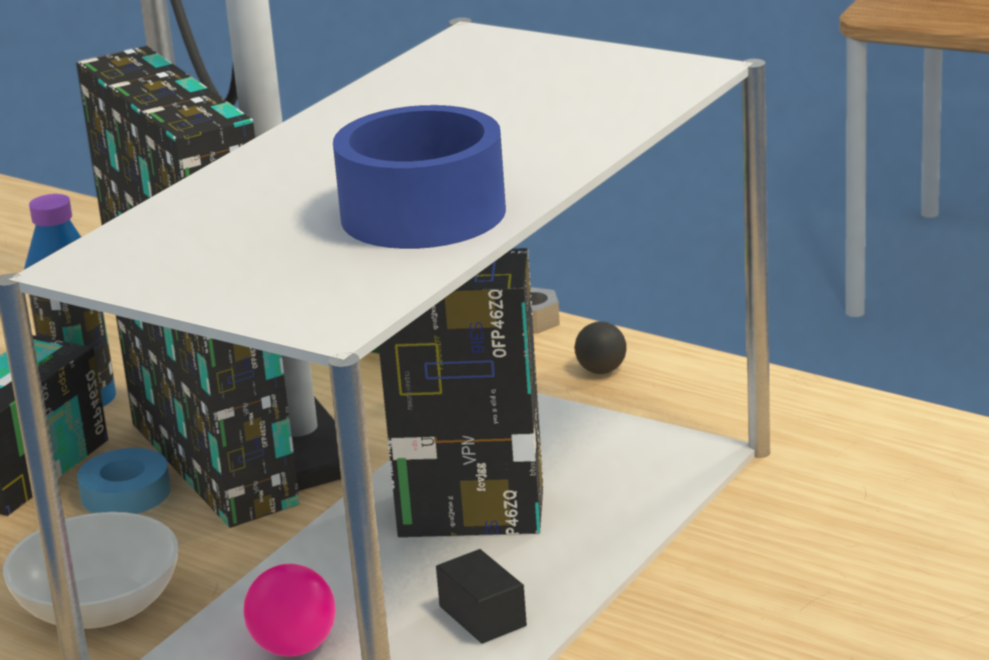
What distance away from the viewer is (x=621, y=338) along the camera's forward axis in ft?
5.606

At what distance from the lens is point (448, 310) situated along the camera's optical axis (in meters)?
1.441

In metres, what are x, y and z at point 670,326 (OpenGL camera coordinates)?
(0.261, 0.005, -3.374)

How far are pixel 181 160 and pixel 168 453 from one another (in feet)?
0.926

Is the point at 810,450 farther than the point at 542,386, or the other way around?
the point at 542,386

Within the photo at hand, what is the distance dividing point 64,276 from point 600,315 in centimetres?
221.4

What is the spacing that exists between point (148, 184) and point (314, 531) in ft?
0.846

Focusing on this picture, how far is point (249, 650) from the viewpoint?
1.412 metres

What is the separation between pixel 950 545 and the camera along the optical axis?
1478 mm

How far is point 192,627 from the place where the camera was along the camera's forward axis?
1440 millimetres

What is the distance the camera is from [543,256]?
11.900 feet

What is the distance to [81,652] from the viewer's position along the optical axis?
134.9 centimetres

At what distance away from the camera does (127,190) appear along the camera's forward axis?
1548mm

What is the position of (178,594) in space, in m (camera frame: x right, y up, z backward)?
(-0.207, -0.173, -1.486)

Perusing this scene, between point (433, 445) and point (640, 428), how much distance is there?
0.206 m

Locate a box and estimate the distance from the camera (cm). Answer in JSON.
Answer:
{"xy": [467, 410], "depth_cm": 147.3}

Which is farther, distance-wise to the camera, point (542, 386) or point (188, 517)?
point (542, 386)
